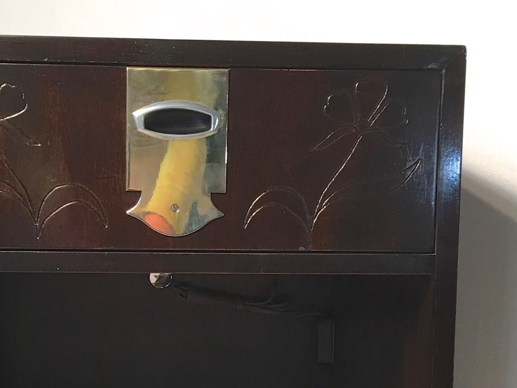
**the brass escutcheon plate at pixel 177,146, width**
about 8.9 cm

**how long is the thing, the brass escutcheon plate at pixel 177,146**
about 15.1 cm

